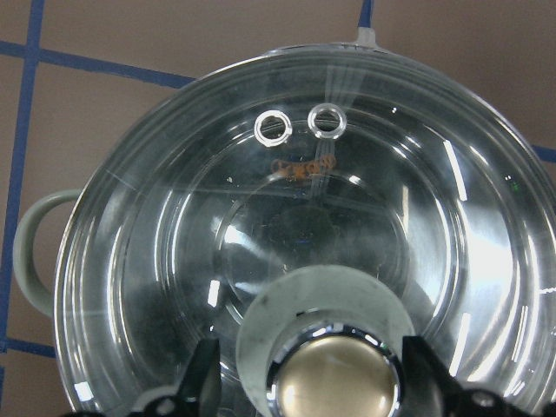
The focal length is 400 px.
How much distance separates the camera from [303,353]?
129 millimetres

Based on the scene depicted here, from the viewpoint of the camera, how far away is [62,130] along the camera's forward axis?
1.027ft

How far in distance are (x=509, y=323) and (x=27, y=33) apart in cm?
37.7

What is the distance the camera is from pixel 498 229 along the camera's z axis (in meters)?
0.204

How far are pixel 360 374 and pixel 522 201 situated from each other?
120 mm

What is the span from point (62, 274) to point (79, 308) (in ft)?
0.061

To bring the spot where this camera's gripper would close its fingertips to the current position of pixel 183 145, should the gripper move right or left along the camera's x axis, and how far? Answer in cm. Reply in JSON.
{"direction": "left", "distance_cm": 5.8}

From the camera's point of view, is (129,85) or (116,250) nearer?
(116,250)

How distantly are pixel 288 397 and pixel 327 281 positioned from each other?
0.043m

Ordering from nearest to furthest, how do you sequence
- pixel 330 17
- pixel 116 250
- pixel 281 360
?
1. pixel 281 360
2. pixel 116 250
3. pixel 330 17

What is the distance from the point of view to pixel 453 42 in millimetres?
297

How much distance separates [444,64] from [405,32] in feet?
0.123

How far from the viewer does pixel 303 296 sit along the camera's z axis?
0.493 feet

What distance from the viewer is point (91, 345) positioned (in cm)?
19.6

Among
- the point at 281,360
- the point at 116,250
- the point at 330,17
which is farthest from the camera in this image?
the point at 330,17

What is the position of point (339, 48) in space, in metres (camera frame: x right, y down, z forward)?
(0.026, -0.070, 0.175)

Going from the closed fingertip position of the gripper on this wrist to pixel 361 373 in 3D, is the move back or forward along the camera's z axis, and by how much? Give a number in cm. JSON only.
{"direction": "back", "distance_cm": 3.2}

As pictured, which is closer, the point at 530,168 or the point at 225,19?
the point at 530,168

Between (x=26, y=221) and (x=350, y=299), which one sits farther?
(x=26, y=221)

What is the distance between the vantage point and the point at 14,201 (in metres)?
0.322

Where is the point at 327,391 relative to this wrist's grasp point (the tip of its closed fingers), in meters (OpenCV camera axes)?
(0.003, 0.000, -0.031)

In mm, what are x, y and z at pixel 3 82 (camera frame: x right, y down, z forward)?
(-213, -99, 309)

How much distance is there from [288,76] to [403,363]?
0.417ft

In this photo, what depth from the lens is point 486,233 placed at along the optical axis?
0.210m

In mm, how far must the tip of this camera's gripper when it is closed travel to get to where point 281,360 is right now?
33

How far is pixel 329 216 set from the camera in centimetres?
26.1

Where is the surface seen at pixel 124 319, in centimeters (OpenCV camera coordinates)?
(-8.1, 5.7, 21.0)
